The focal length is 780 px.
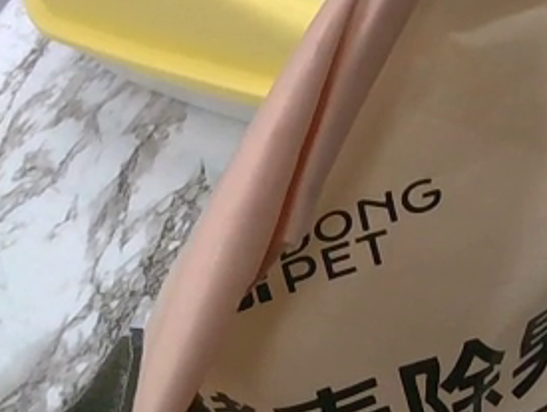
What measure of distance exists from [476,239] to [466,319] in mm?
16

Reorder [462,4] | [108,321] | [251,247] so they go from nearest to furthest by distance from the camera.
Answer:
[251,247] < [462,4] < [108,321]

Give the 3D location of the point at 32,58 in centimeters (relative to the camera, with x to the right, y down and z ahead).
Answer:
(-18.7, -11.4, 59.7)

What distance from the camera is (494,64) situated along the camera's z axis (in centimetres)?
13.9

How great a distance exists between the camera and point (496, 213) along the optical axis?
0.494ft

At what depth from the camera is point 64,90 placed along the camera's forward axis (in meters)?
0.564

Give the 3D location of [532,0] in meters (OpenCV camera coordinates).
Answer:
(0.042, -0.034, 0.137)

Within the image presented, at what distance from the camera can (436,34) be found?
0.133 metres

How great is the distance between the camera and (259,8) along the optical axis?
35.4 cm

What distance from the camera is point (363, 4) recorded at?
0.107 meters

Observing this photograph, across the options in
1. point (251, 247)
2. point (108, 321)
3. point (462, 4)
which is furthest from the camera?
point (108, 321)

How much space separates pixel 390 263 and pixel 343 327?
0.048 ft

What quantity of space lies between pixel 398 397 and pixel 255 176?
0.238 ft

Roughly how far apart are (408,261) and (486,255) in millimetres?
17

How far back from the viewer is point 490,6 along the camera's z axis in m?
0.134

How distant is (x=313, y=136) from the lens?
108 mm

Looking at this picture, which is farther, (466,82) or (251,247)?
(466,82)

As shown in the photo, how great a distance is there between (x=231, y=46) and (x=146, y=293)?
15.3 cm

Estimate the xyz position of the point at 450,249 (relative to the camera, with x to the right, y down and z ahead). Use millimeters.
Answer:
(32, 8, 149)

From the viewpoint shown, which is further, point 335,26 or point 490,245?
point 490,245

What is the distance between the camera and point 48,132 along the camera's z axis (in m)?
0.548

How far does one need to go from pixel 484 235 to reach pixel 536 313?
0.078ft
